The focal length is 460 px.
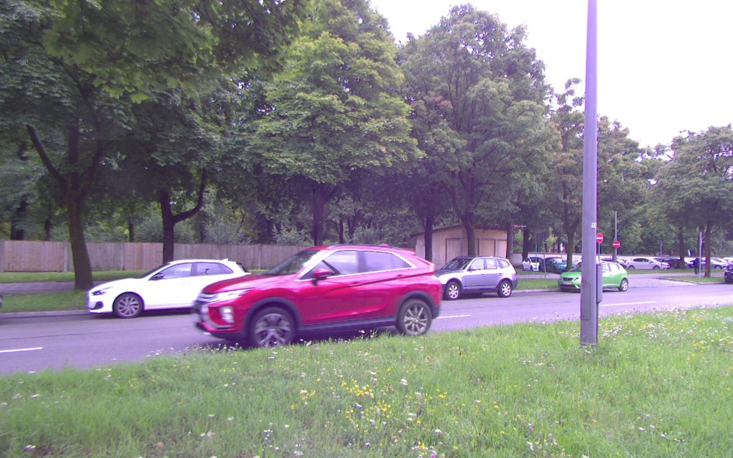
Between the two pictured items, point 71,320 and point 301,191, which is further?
point 301,191

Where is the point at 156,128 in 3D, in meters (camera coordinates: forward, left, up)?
(14.50, 6.50, 2.97)

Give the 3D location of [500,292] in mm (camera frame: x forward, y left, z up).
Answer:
(18503, -5401, -2477)

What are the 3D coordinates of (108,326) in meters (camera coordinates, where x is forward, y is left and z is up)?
(9.43, 5.26, -1.91)

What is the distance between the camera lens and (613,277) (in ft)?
73.8

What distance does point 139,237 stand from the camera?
31807 mm

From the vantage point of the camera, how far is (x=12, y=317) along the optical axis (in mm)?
11076

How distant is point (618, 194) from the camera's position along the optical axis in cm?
2481

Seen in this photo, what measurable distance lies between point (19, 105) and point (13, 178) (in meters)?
23.1

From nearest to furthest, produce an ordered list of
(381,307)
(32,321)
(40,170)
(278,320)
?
1. (278,320)
2. (381,307)
3. (32,321)
4. (40,170)

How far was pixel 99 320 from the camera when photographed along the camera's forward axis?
10412 mm

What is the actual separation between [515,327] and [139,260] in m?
29.5

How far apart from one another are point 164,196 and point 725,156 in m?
36.7

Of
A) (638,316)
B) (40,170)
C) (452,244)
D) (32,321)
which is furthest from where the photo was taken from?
(452,244)

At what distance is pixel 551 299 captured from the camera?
15.4 metres

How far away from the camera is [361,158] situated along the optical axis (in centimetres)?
1580

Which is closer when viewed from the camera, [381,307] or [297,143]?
[381,307]

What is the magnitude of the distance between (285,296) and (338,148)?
9861mm

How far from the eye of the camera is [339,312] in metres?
7.61

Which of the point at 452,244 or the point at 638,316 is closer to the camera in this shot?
the point at 638,316

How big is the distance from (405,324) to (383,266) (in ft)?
5.02

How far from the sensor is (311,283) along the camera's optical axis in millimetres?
7291

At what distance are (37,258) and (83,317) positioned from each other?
21371 millimetres
